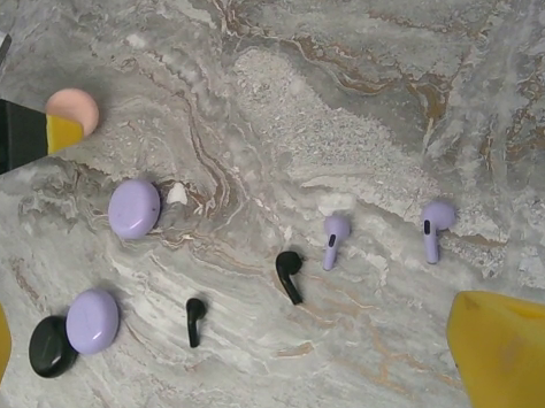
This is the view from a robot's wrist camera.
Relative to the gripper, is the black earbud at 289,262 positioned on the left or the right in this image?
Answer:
right
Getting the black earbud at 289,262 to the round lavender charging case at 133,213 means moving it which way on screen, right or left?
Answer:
left
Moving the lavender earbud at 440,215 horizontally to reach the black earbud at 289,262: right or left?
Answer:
left
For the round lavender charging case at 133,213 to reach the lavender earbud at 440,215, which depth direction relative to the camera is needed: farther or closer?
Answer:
closer
